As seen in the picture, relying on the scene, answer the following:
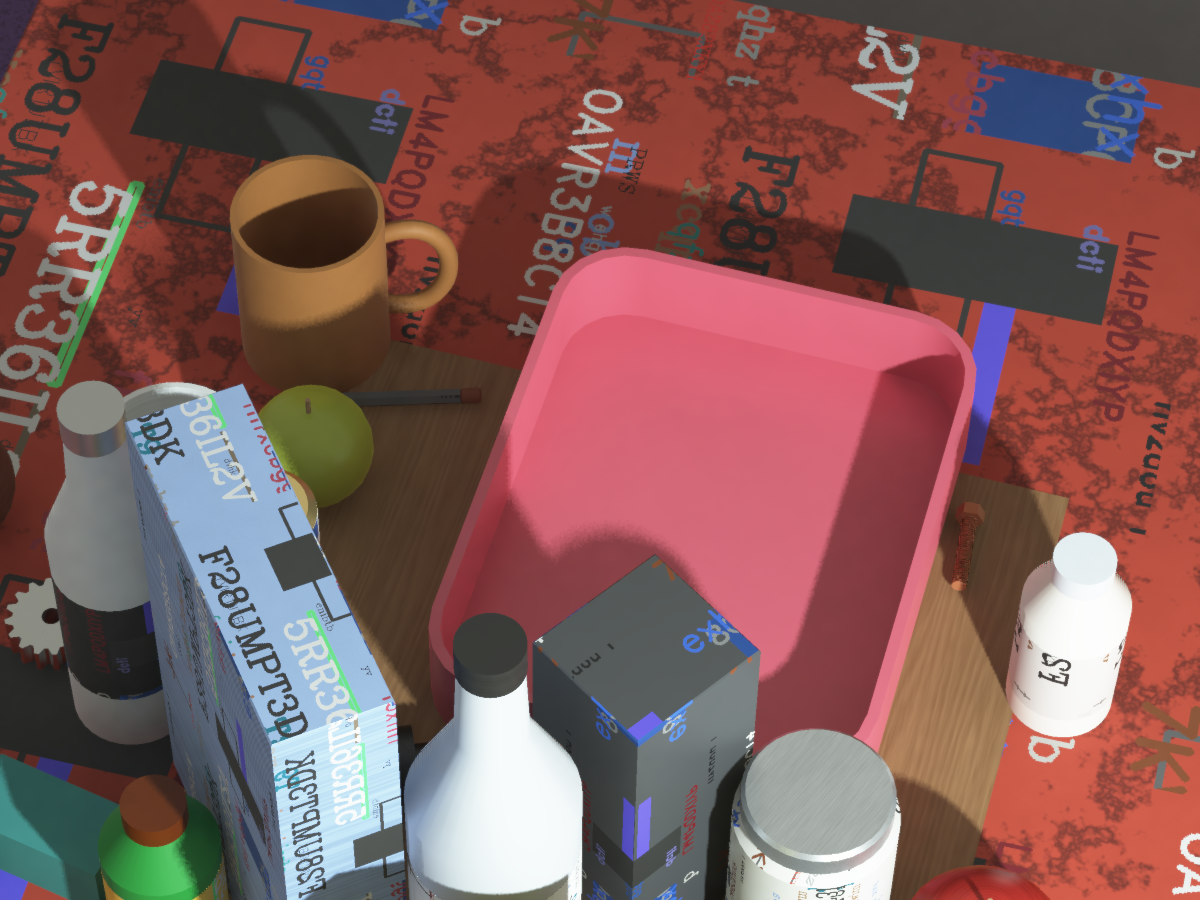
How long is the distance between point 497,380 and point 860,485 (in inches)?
7.81

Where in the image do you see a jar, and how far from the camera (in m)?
(814, 821), 1.696 m

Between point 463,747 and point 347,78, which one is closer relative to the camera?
point 463,747

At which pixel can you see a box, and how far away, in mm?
(651, 732), 1635 mm

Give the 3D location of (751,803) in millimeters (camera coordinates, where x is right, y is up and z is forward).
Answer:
(67, -157, 1701)

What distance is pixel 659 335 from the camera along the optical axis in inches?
79.31

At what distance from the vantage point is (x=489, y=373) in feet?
6.568

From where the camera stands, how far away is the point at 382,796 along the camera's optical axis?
1605 mm

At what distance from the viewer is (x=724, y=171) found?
2.087 meters

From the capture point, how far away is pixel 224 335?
2016mm

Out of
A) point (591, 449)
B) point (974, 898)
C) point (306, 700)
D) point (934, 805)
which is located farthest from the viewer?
point (591, 449)

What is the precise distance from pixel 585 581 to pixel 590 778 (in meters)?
0.238

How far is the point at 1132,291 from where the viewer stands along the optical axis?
6.695 ft

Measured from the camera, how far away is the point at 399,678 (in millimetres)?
1888

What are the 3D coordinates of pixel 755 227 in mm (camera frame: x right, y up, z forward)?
(84, 120, 2064)

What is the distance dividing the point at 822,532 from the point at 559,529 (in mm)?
133

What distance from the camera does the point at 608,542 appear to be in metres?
1.935

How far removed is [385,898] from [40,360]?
0.456 metres

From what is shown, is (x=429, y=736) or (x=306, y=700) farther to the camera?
(x=429, y=736)
